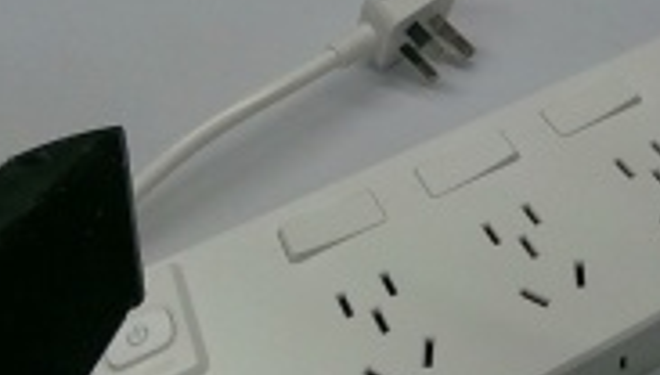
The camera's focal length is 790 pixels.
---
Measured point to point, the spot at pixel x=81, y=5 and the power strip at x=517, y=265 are 11 in apart.
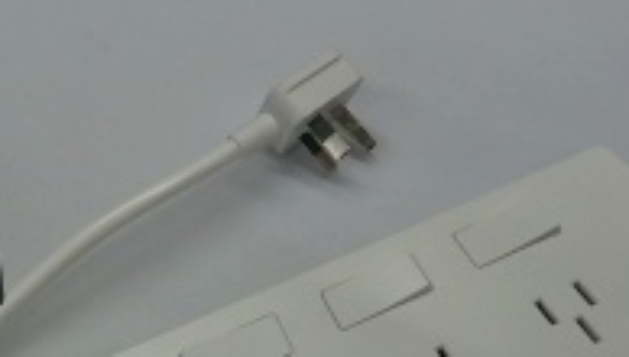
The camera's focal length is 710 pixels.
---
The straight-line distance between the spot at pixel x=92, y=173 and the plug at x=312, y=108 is 4 in.
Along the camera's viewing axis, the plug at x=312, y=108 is 10 in out.
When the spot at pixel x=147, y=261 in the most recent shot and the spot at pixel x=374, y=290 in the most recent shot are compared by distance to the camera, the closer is the spot at pixel x=374, y=290 in the most recent shot.
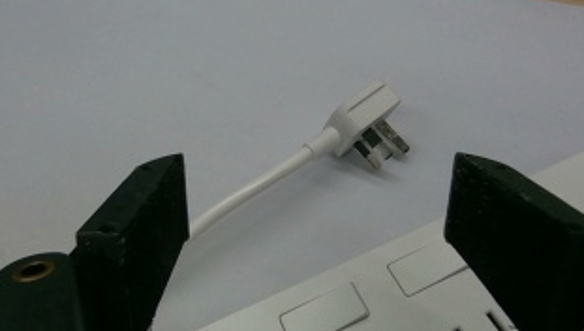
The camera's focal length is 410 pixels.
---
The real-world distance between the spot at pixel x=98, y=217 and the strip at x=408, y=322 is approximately 4 in.
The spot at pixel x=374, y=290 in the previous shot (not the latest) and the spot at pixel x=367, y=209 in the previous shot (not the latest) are 2 in apart.
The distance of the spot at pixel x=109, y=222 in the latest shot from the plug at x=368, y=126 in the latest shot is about 6 in.
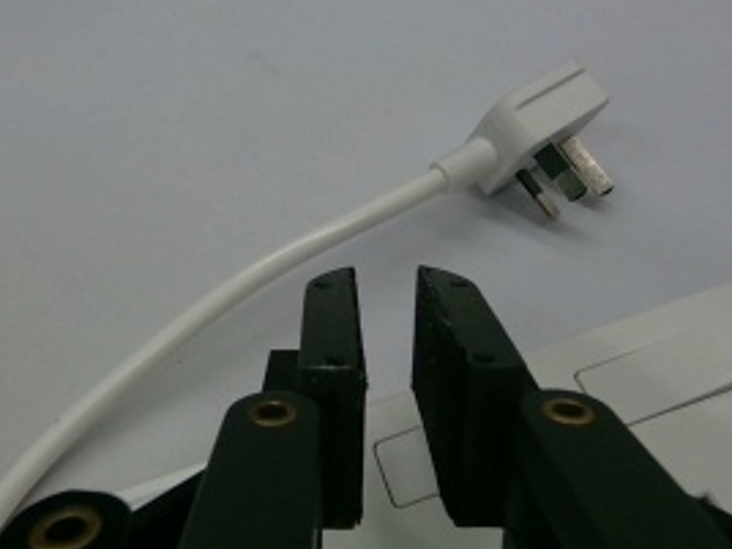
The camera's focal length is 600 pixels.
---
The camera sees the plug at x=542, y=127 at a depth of 6 in.
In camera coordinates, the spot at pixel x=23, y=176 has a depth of 9 in.
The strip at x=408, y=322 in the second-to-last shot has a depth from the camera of 6 in.
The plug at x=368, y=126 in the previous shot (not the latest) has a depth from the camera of 8 in.
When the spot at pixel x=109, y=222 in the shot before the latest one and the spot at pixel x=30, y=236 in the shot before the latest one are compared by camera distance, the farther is the spot at pixel x=30, y=236 in the shot before the latest one.
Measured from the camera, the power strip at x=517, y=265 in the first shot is 8 in away.
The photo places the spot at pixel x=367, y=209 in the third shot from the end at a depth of 10 in.
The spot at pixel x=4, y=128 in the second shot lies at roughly 12 in from the camera.
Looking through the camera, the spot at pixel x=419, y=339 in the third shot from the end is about 8 in away.
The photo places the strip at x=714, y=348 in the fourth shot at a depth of 5 in.
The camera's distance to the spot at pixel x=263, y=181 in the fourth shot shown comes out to 8 in.
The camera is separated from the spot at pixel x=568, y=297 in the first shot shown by 8 in.
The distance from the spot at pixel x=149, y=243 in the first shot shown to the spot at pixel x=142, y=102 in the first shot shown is 3 in.
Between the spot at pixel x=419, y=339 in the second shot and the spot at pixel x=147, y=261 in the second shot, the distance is 4 in.
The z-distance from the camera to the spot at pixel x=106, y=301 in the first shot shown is 4 in.
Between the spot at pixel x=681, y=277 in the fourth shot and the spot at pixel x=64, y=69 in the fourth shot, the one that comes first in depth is the spot at pixel x=681, y=277 in the fourth shot.
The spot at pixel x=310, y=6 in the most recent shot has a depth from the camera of 11 in.
